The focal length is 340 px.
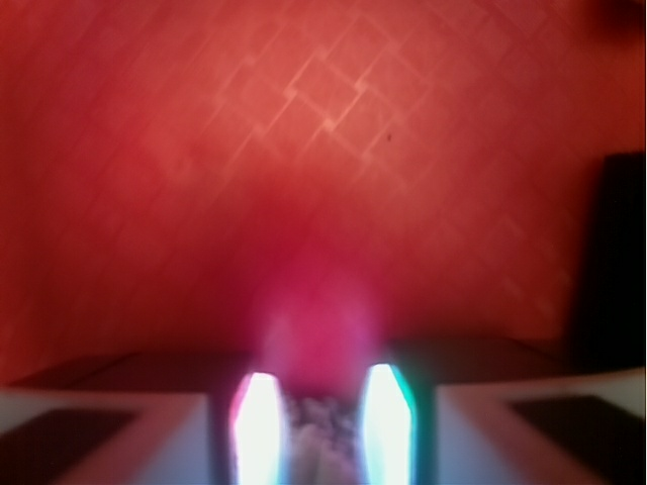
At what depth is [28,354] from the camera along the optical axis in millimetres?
72

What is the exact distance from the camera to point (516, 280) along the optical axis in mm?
68

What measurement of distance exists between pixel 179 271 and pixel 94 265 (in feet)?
0.061

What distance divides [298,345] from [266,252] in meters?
0.021

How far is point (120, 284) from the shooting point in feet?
0.225

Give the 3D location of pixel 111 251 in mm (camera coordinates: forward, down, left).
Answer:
(68, 1, 40)

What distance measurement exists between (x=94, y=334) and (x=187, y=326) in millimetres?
21

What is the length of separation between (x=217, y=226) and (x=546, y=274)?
0.069m

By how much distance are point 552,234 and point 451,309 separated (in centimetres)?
2.6

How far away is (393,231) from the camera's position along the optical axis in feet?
0.218

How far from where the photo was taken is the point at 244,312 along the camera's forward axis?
70mm

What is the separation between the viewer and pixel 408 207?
0.216 feet

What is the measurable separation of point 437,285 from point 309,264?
0.027 meters

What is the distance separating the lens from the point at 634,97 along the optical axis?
6.1 cm

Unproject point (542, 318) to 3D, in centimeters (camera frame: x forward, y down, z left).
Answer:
(7.0, 1.6, -5.1)

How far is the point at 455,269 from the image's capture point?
0.068m

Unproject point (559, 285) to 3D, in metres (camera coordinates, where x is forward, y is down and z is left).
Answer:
(0.068, 0.008, -0.054)

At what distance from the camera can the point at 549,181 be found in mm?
65
